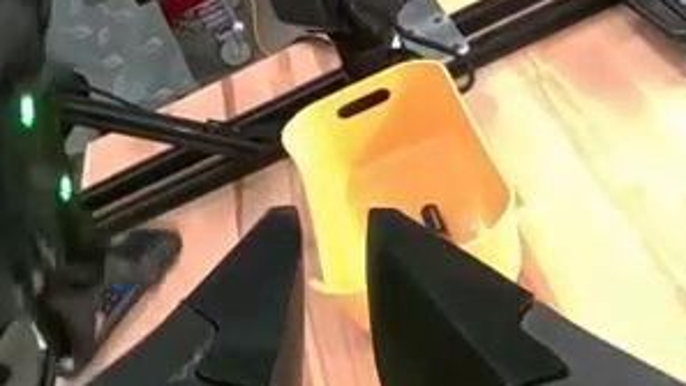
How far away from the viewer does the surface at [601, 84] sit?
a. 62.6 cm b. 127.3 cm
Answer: a. 62.6 cm
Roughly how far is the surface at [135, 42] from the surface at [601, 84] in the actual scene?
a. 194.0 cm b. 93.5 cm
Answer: a. 194.0 cm
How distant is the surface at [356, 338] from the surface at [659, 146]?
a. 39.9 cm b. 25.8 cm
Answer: b. 25.8 cm
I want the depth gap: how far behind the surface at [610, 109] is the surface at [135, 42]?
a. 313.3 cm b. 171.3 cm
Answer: b. 171.3 cm
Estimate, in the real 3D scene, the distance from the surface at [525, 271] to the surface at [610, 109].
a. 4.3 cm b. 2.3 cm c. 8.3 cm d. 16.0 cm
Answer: d. 16.0 cm
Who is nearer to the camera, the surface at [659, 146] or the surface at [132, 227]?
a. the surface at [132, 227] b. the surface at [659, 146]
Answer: b. the surface at [659, 146]
